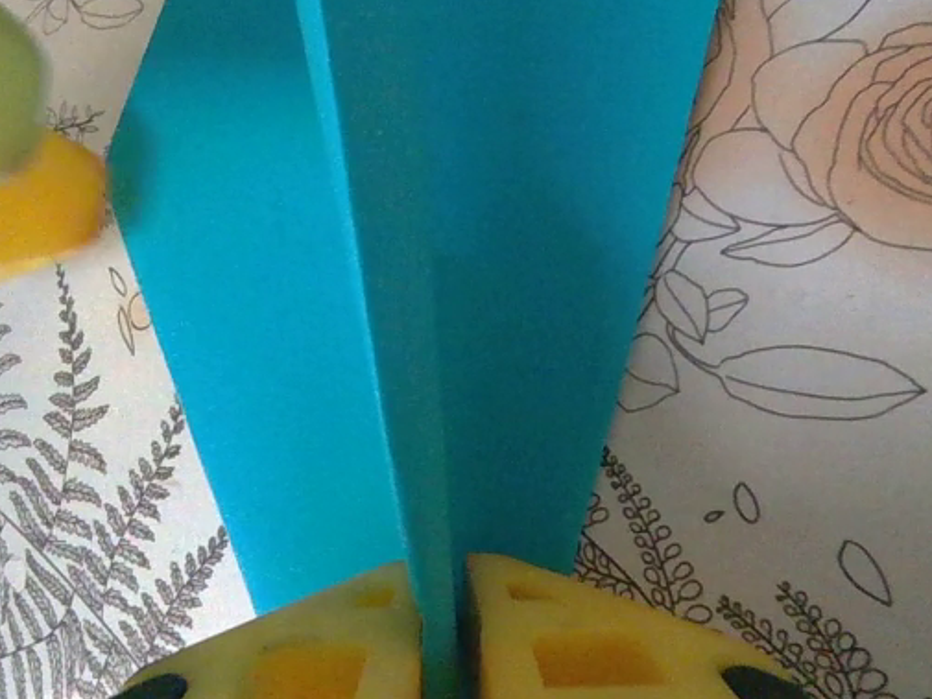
Measured at the fingertips, my distance to the paper sheet @ (x=812, y=485) is 4.6 centimetres.
